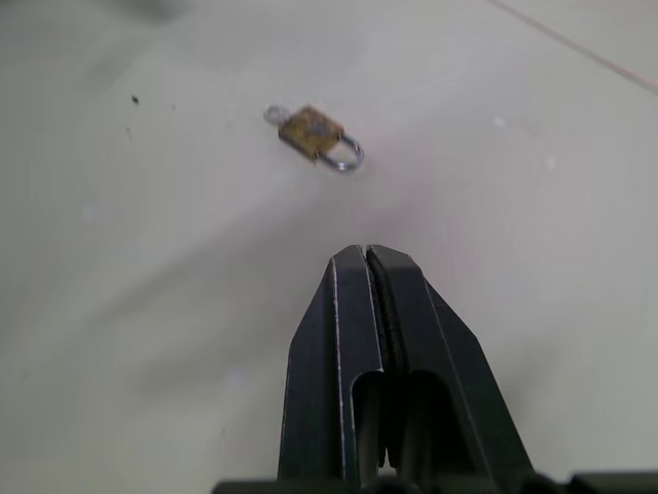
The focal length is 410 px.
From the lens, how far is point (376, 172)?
0.192 metres

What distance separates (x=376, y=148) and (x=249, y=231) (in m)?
0.078

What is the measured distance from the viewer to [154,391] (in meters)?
0.132

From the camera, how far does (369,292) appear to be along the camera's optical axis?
0.074 m

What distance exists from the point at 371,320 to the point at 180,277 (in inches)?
4.23

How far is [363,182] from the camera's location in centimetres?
18.8

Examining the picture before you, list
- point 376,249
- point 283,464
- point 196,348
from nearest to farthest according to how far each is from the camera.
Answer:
point 283,464, point 376,249, point 196,348

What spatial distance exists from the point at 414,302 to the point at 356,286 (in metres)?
0.011

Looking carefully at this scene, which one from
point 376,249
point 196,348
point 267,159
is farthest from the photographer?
point 267,159

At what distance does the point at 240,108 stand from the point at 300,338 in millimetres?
168

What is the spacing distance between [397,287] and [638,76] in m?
0.275

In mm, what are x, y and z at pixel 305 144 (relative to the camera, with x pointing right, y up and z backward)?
(-9, 48, -191)

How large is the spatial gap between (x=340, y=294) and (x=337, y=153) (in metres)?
0.135

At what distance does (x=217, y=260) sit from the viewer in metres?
0.159

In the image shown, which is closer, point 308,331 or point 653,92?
point 308,331

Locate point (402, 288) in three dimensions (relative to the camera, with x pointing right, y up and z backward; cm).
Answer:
(1.4, -0.7, -7.3)

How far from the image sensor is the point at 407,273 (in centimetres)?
7.7

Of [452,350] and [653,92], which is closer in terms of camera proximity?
[452,350]

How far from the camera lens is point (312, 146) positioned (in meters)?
0.191

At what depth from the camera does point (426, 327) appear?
6.6cm

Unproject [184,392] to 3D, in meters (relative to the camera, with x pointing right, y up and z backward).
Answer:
(-0.046, -0.048, -0.132)

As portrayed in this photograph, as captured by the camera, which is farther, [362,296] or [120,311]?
[120,311]

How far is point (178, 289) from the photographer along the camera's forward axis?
15.2 cm
